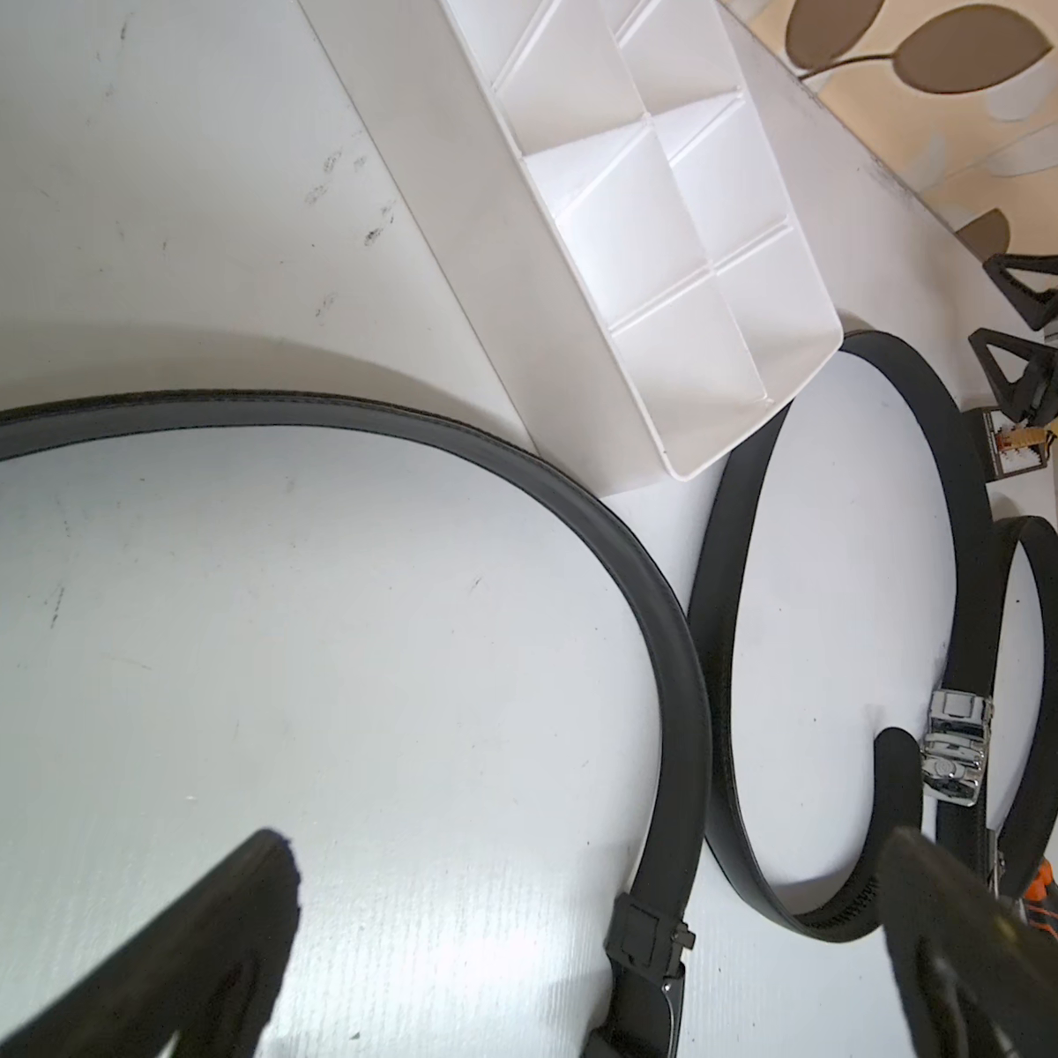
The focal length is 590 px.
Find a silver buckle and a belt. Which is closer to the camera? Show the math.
Silver buckle: at (959, 714), depth ≈ 45.7 cm
Belt: at (983, 541), depth ≈ 51.6 cm
Comparison: 45.7 < 51.6
Answer: silver buckle
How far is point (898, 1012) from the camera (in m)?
0.405
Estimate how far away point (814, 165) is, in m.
0.461
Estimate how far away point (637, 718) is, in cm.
30.5
